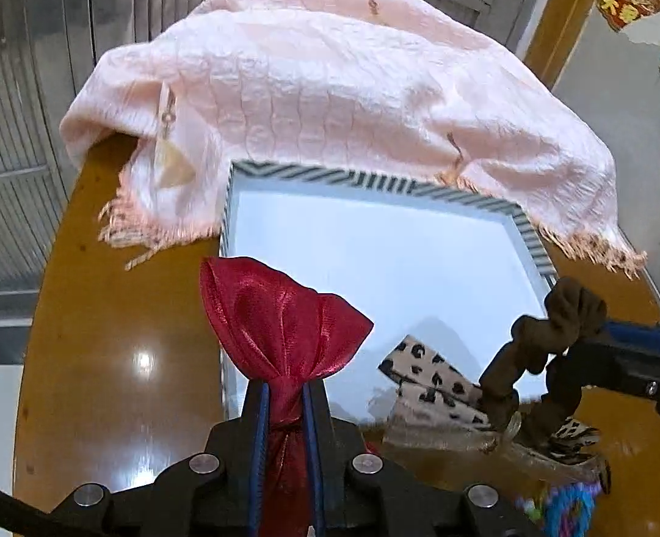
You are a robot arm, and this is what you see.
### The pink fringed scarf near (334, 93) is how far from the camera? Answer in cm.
33.6 cm

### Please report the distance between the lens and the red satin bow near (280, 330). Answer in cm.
12.6 cm

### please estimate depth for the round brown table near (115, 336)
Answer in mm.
235 mm

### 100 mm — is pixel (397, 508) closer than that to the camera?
yes

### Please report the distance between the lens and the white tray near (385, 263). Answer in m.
0.334 m

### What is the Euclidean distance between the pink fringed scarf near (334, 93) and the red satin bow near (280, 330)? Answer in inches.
11.2 in

